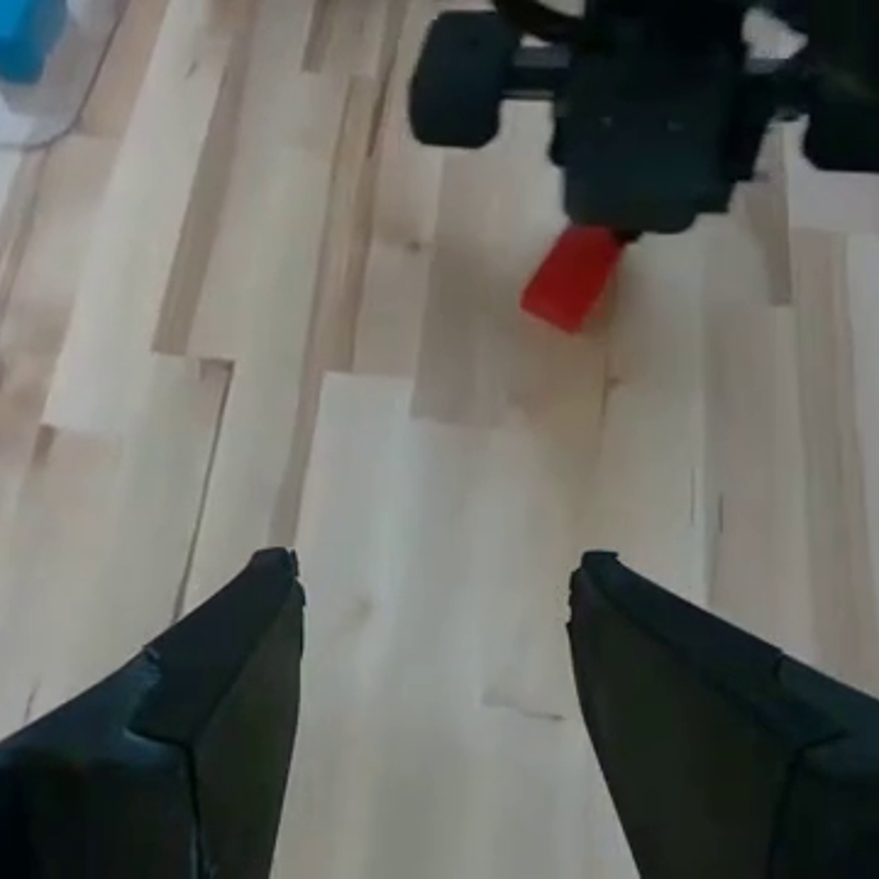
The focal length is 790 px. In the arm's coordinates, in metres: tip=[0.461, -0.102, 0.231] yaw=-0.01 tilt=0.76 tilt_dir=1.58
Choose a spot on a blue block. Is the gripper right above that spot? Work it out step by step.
Blue block: pixel (3, 47)
Where the gripper would land: (405, 720)
Offset right in the picture ≈ -0.210 m
Offset up in the picture ≈ 0.346 m
Picture right, in the arm's axes = (cos(yaw), sin(yaw)) = (cos(-0.01), sin(-0.01)) = (1.000, -0.010)
Picture up, in the arm's axes = (-sin(yaw), cos(yaw)) = (0.010, 1.000)
Move = offset right × picture right + offset up × picture up = -0.210 × (1.000, -0.010) + 0.346 × (0.010, 1.000) = (-0.207, 0.348) m
New position = tip + move = (0.461, -0.102) + (-0.207, 0.348) = (0.254, 0.246) m
Length of the move = √((-0.207)² + 0.348²) = 0.405 m
Lined up (within 0.02 m)? 0.405 ≥ 0.02, so no
